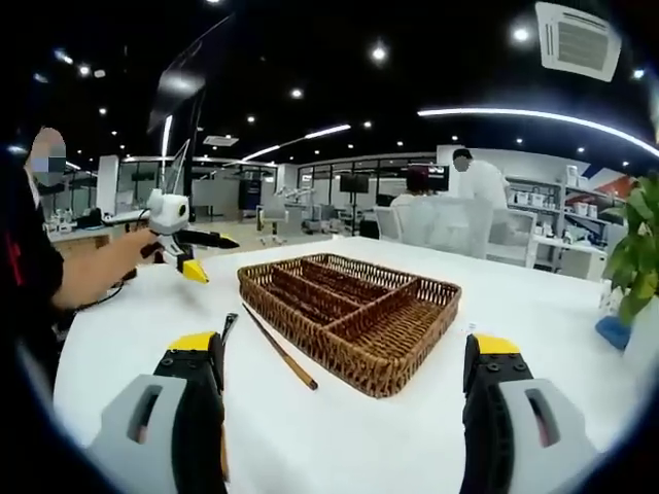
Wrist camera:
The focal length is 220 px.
Say the depth of the surface at column 229, row 352.
[a] 23 centimeters [b] 40 centimeters
a
Quick one: depth of the surface at column 301, row 85?
[a] 296 centimeters [b] 528 centimeters
a
If I drew a straight line from the surface at column 323, row 188 to the surface at column 229, row 352, how long would it be?
[a] 2236 centimeters [b] 1135 centimeters [c] 576 centimeters [d] 292 centimeters
c
Checking: how far is the surface at column 286, row 175 from my camera right now?
[a] 1137 centimeters [b] 571 centimeters
b
